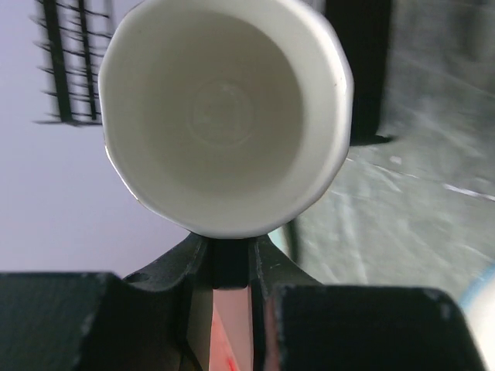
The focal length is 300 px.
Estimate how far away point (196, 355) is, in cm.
7.7
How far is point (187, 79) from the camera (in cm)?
11.4
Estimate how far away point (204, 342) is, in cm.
9.3
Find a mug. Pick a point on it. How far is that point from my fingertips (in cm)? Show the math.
Where the fingertips would meet: pixel (234, 223), depth: about 14.9 cm
Mug: pixel (226, 94), depth: about 12.4 cm
Forward = object depth - fingertip depth = 12.4 - 14.9 = -2.5 cm
Right of the fingertips: about -0.2 cm
Down from the fingertips: about -5.6 cm
Distance = sqrt(forward^2 + right^2 + down^2) = sqrt((-2.5)^2 + (-0.2)^2 + (-5.6)^2) = 6.1 cm
